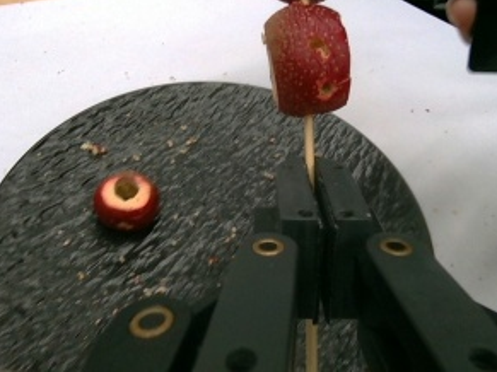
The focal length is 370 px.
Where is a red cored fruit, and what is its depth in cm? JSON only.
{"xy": [306, 36], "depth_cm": 7.8}
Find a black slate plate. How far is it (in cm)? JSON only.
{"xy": [60, 272], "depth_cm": 15.5}
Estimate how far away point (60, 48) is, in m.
0.29
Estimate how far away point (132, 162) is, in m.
0.21
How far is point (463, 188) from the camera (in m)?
0.25
